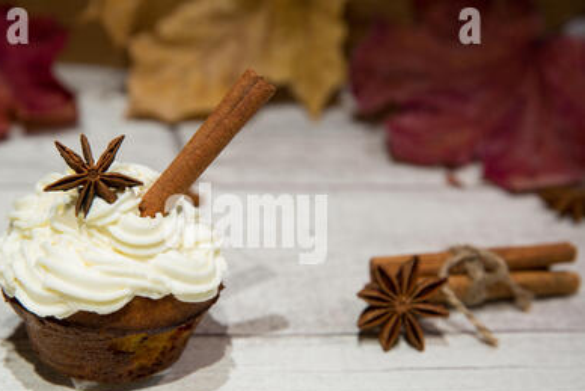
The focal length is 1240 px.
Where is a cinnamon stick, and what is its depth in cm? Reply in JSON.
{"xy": [507, 252], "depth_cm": 45.6}
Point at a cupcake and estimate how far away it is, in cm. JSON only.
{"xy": [104, 269], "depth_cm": 36.4}
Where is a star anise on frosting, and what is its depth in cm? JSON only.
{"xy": [91, 175], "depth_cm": 37.6}
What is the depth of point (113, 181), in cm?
37.6
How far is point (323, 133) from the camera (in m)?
0.591
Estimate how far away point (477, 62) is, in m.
0.566
